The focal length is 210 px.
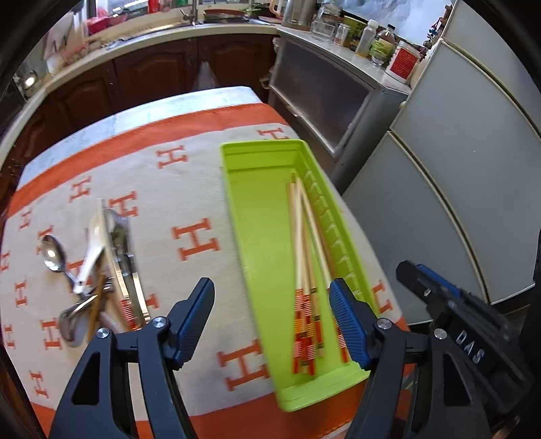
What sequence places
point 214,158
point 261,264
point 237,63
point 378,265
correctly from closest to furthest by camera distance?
1. point 261,264
2. point 378,265
3. point 214,158
4. point 237,63

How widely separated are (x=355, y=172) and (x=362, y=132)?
19.9cm

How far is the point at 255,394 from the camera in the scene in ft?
0.532

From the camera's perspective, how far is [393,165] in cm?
49.6

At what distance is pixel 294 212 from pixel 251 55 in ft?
3.044

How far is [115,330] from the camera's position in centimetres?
16.3

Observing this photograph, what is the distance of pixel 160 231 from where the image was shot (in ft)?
0.743

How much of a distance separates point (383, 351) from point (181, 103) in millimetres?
499

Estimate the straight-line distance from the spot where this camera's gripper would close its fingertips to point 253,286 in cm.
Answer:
9.0

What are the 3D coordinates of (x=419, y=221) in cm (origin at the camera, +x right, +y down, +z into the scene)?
(41.3, -2.2, 46.6)

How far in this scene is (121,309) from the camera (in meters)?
0.175

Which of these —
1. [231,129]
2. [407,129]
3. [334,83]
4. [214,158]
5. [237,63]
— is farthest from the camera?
[237,63]

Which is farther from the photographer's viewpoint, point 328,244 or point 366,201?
point 366,201

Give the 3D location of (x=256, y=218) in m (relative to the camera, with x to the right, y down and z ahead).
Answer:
(-0.015, -0.013, 0.254)

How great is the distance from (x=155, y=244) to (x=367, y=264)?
267 mm

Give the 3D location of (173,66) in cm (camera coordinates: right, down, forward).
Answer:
(-41.1, -69.7, 61.4)

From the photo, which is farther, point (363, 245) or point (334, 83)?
point (334, 83)

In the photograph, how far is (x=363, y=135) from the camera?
0.559m

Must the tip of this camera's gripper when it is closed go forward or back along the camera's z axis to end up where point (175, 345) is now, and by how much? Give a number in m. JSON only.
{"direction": "back", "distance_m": 0.065}

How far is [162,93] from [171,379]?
3.396 feet

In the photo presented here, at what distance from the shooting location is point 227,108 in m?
0.355

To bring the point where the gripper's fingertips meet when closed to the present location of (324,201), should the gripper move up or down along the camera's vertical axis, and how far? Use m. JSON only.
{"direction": "up", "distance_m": 0.069}

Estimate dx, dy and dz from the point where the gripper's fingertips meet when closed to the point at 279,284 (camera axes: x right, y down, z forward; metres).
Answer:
(0.011, 0.025, 0.090)

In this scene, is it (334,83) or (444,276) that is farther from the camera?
(334,83)

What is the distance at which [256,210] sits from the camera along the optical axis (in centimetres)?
25.9

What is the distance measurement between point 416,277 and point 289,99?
89.5 cm

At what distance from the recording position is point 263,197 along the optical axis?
0.270 metres
